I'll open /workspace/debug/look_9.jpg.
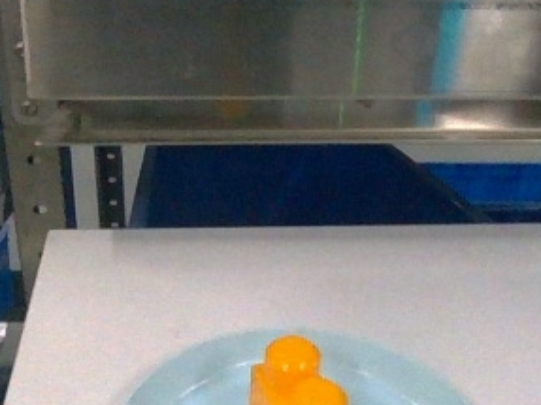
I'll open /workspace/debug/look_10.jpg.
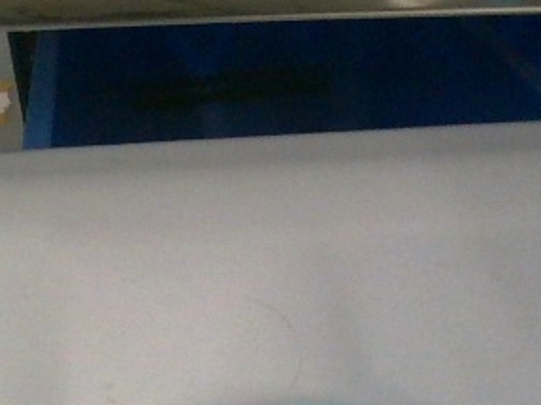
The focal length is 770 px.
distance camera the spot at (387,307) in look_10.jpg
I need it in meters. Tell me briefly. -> That's 0.304 metres.
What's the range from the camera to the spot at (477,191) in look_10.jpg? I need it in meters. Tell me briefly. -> Close to 0.360 metres.
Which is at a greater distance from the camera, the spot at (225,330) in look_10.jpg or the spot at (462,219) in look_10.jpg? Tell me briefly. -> That would be the spot at (462,219) in look_10.jpg.
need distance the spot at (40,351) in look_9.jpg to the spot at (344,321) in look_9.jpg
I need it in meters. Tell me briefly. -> Roughly 0.186 metres in a straight line.
